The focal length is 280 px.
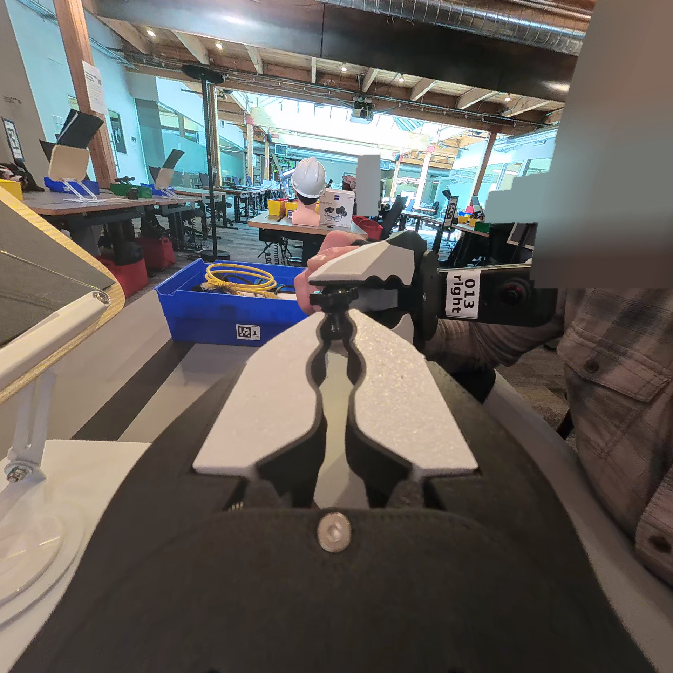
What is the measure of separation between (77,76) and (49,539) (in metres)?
4.847

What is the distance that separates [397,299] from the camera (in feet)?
0.732

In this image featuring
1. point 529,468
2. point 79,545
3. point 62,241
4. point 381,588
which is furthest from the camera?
point 62,241

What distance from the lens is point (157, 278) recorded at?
2905 mm

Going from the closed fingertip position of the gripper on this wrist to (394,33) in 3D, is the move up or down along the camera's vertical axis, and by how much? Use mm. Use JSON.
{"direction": "up", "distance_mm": 3522}

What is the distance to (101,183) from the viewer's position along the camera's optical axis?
3.577 metres

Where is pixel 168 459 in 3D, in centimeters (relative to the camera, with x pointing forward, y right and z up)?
(6.5, -3.9, -2.8)

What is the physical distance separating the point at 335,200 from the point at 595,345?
1956 mm

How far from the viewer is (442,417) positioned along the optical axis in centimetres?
7.5

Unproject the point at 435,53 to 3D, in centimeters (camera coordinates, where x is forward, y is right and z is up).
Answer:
(341.4, 120.1, 342.2)

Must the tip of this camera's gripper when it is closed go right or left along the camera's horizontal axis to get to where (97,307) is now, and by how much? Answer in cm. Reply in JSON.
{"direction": "left", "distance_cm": 18.1}

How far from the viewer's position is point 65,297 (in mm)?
216

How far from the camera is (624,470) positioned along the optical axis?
0.279 meters

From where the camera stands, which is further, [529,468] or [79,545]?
[79,545]

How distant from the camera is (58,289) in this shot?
0.217 meters

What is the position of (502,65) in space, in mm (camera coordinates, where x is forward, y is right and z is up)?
(3500, 2058, 3357)

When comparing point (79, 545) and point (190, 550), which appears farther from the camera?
point (79, 545)

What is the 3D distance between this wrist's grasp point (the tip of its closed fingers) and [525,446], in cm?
38.0

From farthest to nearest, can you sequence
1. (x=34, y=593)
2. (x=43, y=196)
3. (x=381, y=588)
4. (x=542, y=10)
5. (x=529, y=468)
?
(x=542, y=10) > (x=43, y=196) > (x=34, y=593) > (x=529, y=468) > (x=381, y=588)

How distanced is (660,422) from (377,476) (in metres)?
0.342

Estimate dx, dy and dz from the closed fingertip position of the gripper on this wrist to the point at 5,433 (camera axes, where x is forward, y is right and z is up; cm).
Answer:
(16.5, -36.1, -11.6)

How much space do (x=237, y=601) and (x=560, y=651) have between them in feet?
0.146

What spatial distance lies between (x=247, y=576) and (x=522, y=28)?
15.795 feet

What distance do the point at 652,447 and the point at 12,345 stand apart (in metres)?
0.485

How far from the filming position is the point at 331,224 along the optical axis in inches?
80.78

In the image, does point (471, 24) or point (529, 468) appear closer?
point (529, 468)

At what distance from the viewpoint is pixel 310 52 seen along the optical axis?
10.963 feet
